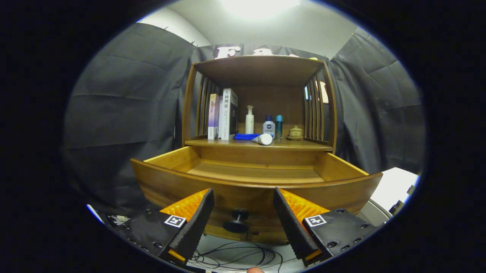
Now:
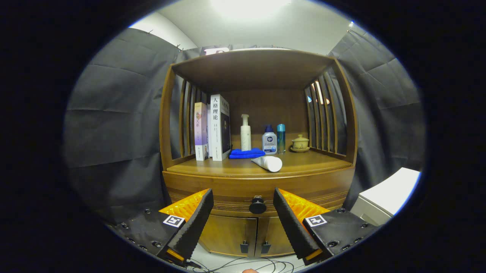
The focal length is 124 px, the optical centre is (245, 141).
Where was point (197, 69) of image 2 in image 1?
[213, 68]
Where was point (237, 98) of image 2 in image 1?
[244, 92]
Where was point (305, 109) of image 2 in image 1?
[302, 104]
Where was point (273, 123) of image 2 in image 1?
[273, 114]
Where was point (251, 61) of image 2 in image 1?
[256, 64]
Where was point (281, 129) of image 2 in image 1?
[279, 119]
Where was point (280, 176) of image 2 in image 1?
[269, 147]
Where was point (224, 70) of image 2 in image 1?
[235, 70]
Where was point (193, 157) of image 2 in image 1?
[205, 136]
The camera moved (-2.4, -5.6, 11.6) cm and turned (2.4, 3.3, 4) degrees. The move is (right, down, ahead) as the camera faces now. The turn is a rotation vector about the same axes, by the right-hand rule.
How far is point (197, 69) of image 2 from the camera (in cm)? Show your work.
Match in image 1: (213, 68)
Lens distortion: too large to triangulate
Estimated depth ≈ 35.2 cm
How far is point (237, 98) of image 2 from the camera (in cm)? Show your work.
Match in image 1: (244, 92)
Lens distortion: too large to triangulate
Estimated depth ≈ 62.6 cm
